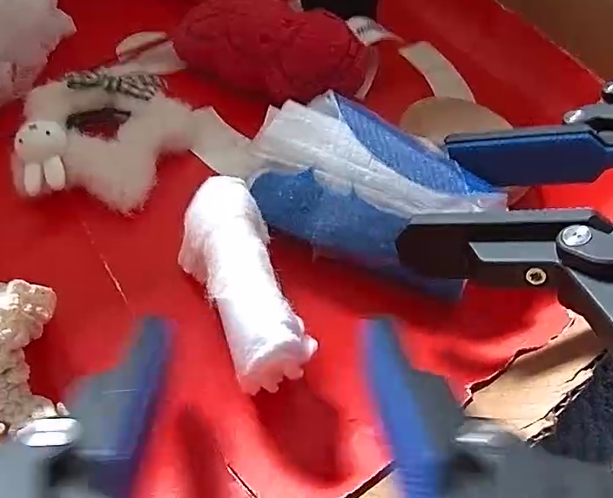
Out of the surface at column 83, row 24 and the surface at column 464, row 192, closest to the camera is the surface at column 464, row 192.
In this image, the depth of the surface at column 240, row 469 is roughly 12.1 cm.
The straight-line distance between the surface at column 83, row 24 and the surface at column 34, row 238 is 11.4 cm.
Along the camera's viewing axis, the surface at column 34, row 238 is 14.6 cm out.
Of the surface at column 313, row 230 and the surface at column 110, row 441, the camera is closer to the surface at column 110, row 441.
